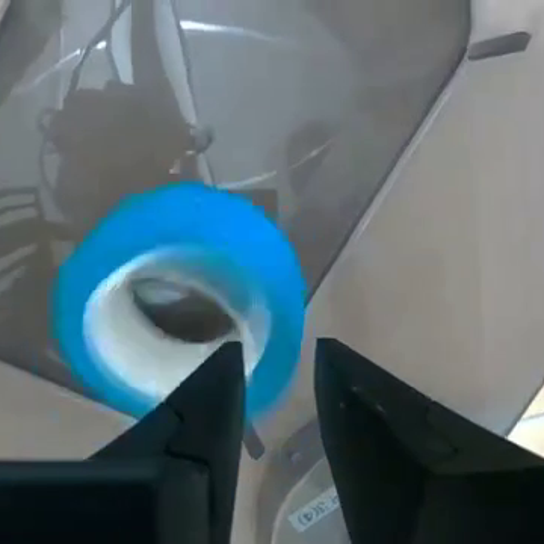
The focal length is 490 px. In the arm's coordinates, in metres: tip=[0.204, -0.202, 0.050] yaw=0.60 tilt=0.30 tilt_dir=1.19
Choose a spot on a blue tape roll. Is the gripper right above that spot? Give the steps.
Blue tape roll: at (176, 304)
Where the gripper would land: (234, 315)
Gap right in the picture ≈ -0.016 m
Gap up in the picture ≈ 0.001 m
Picture right, in the arm's axes = (cos(yaw), sin(yaw)) = (cos(0.60), sin(0.60)) = (0.825, 0.565)
Picture up, in the arm's axes = (-sin(yaw), cos(yaw)) = (-0.565, 0.825)
Move = gap right · picture right + gap up · picture up = -0.016 · (0.825, 0.565) + 0.001 · (-0.565, 0.825) = (-0.014, -0.008) m
New position = tip + move = (0.204, -0.202) + (-0.014, -0.008) = (0.190, -0.210) m
Length of the move = √((-0.014)² + (-0.008)²) = 0.016 m
Lined up (within 0.02 m)? 0.016 < 0.02, so yes
